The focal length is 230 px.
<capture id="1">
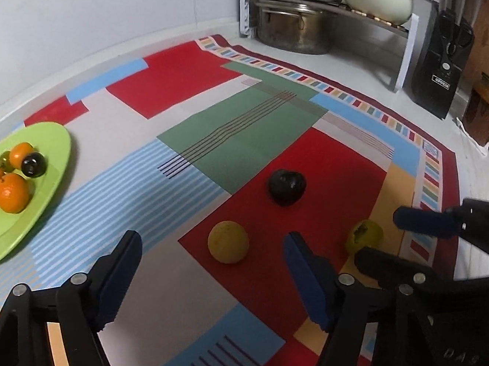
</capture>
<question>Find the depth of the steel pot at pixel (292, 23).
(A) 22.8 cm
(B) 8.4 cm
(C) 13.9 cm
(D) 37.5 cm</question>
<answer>D</answer>
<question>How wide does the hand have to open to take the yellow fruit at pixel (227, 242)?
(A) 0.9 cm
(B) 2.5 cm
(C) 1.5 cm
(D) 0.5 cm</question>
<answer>B</answer>
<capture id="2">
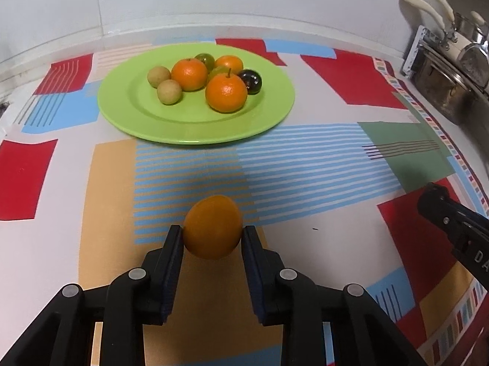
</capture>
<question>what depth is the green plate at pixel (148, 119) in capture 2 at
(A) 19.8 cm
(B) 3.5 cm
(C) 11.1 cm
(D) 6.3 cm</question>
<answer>A</answer>
